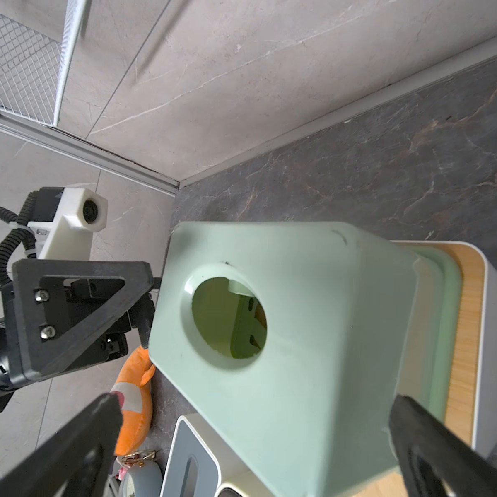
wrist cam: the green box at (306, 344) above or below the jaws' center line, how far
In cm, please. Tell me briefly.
Target offset 0.4 cm up.
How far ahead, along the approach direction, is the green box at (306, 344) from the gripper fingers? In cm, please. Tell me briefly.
Roughly 2.3 cm ahead of the tips.
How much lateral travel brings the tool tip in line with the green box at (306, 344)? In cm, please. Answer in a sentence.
That's 1.8 cm right.
